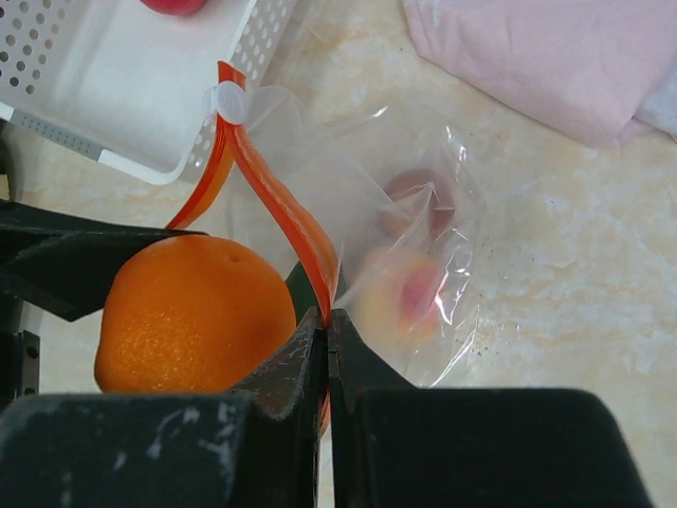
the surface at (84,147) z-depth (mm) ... 304
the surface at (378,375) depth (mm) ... 85
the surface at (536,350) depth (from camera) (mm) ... 349
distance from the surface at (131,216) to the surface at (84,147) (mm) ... 94
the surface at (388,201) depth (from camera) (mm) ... 357
